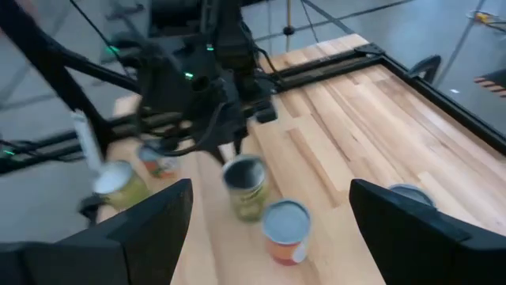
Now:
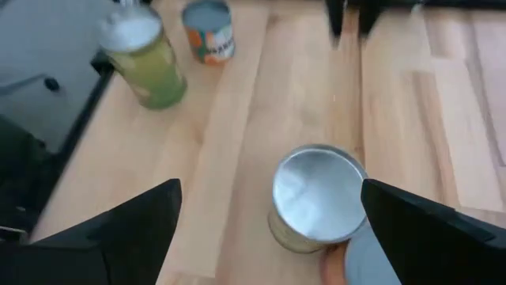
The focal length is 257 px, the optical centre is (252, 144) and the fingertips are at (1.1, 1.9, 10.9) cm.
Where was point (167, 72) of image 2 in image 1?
[142, 192]
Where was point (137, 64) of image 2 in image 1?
[124, 194]
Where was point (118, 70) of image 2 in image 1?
[109, 203]
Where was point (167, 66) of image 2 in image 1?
[141, 188]
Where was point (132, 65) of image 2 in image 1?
[120, 196]
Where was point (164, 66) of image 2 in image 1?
[140, 188]
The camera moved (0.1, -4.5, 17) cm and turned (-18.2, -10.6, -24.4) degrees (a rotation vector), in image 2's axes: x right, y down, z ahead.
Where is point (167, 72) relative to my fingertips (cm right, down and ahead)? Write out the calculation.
Same point in image 1: (142, 192)
Lens distortion: small
Without the rotation = (142, 192) rotated by (18.2, 10.6, 24.4) degrees = (200, 73)
Parallax in x = 200 - 167 = 33 px
Pixels from centre = 200 - 252 = -52 px
Depth = (focal length × move right - pixels from centre × move ahead) / parallax = (257 × 0.1 - (-52) × 17) / 33 = (25.7 - (-884)) / 33 = 909.7 / 33 = 27.6 cm
Right of the camera = (x - centre x) × depth / focal length = (167 - 252) × 27.6 / 257 = -9.1 cm
Down from the camera = (y - centre y) × depth / focal length = (72 - 144) × 27.6 / 257 = -7.7 cm
Offset = (right, down, depth) - fingertips = (-9.1, -7.7, 27.6) - (1.1, 1.9, 10.9) = (-10.2, -9.6, 16.7) cm
Is that point where the fingertips would close? no
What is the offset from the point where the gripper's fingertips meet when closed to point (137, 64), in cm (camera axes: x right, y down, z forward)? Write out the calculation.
Same point in image 1: (124, 194)
Lens distortion: small
Without the rotation = (124, 194) rotated by (18.2, 10.6, 24.4) degrees = (184, 68)
Parallax in x = 184 - 137 = 47 px
Pixels from centre = 184 - 252 = -68 px
Depth = (focal length × move right - pixels from centre × move ahead) / parallax = (257 × 0.1 - (-68) × 17) / 47 = (25.7 - (-1156)) / 47 = 1181.7 / 47 = 25.1 cm
Right of the camera = (x - centre x) × depth / focal length = (137 - 252) × 25.1 / 257 = -11.2 cm
Down from the camera = (y - centre y) × depth / focal length = (64 - 144) × 25.1 / 257 = -7.8 cm
Offset = (right, down, depth) - fingertips = (-11.2, -7.8, 25.1) - (1.1, 1.9, 10.9) = (-12.3, -9.7, 14.2) cm
Is that point where the fingertips would close? no
